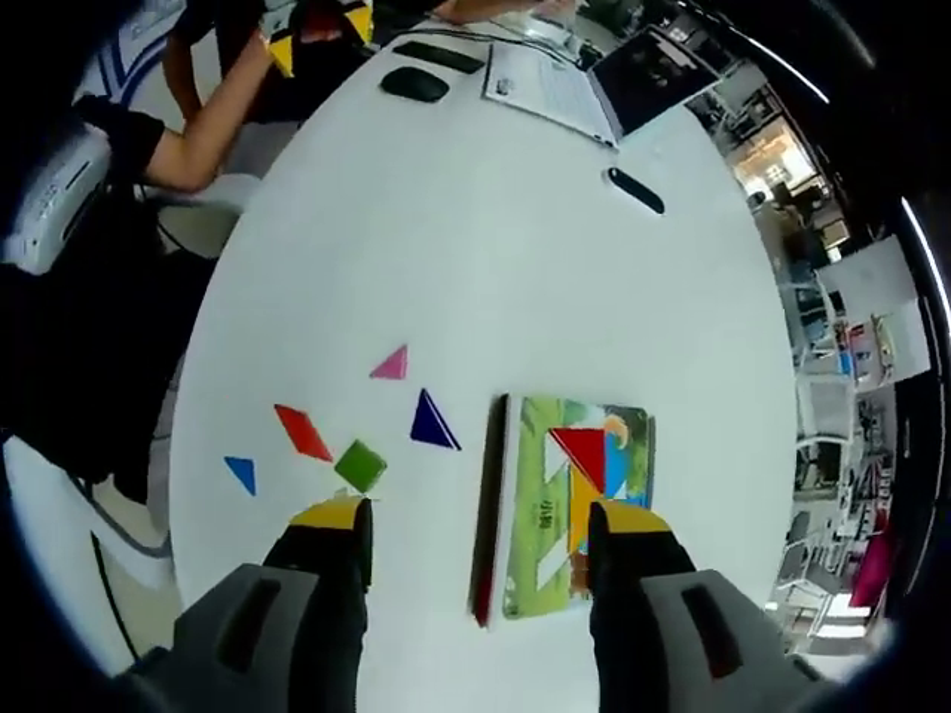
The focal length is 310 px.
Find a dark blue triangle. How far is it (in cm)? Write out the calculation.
Position in the image: (431, 430)
Edge pixels: (410, 437), (442, 418)
Size in the image = √((442 - 410)² + (437 - 418)²) = 37 px
Real size ≈ 3.0 cm
Distance from the camera = focal length × real size / size in the image = 310 × 3.0 / 37 = 25.1 cm
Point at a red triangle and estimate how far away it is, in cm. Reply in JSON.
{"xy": [583, 444], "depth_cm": 25.9}
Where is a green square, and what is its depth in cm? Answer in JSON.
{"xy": [358, 467], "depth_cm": 22.0}
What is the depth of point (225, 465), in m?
0.18
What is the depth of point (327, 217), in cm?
25.5
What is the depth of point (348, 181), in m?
0.27
